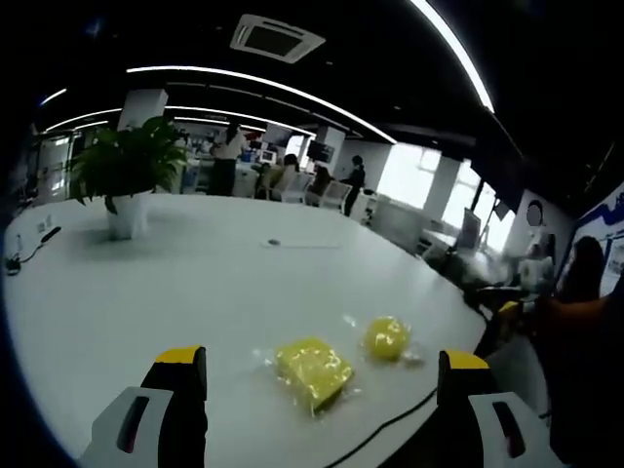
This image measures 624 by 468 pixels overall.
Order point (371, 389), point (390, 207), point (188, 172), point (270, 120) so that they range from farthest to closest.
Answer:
point (270, 120) → point (188, 172) → point (390, 207) → point (371, 389)

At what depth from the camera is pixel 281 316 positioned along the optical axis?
0.35 m

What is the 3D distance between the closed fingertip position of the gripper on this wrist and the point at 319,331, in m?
0.23

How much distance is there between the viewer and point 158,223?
46.8 cm

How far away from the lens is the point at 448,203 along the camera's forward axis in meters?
3.96

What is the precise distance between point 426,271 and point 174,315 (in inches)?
35.17

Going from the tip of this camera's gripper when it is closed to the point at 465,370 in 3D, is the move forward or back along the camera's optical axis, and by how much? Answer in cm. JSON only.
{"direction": "back", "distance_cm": 5.5}

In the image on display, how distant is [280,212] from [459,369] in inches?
37.78

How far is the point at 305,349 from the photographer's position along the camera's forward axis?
0.25 metres

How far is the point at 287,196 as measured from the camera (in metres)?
2.75

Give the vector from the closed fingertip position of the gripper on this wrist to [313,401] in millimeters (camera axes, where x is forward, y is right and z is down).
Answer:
(67, -8, 115)

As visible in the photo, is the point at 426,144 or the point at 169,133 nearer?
the point at 169,133

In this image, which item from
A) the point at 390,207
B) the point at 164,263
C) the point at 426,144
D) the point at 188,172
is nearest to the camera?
the point at 164,263

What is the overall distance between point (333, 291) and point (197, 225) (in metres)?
0.45

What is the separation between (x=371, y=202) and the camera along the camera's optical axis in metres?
4.46

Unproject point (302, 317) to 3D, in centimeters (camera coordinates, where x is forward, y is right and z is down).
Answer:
(36.2, -3.7, 11.3)

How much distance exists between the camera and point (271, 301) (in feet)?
1.22

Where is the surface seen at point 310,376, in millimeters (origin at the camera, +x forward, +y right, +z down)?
(215, -15, 145)

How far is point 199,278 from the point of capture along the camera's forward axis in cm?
35.3

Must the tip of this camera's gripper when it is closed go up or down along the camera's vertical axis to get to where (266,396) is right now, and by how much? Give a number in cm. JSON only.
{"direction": "down", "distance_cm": 12.3}

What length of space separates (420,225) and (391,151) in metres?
4.40

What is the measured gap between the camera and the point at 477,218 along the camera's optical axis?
0.90m

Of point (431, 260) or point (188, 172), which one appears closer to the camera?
point (431, 260)

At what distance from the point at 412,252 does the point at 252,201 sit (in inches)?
50.01

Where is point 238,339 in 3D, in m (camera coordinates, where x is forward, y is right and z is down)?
(0.268, -0.125, 0.125)

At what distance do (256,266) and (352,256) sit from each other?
348mm

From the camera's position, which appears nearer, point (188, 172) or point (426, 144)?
point (188, 172)
